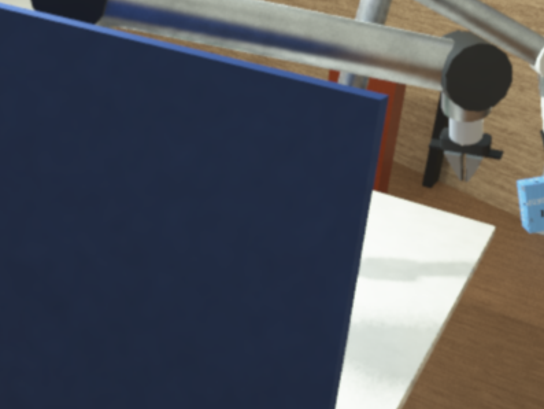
Question: At what distance from the camera does point [472, 117] appear? Use inches. Roughly is fine.
Answer: 38 inches

Question: Can you tell how far point [454, 238] is from the camera? Use inches. Roughly is fine.
Answer: 65 inches

Question: How far away does point [126, 21] sit from the point where this was shot? Use inches. Roughly is fine.
Answer: 37 inches

Question: Along the viewing direction, how far away is point [366, 3]? Use inches. Roughly is fine.
Answer: 46 inches

Question: is point [466, 41] behind point [398, 255] depth-wise
Yes or no?
Answer: no

Question: What's the camera's distance to point [484, 276]? Use inches. Roughly is fine.
Answer: 107 inches

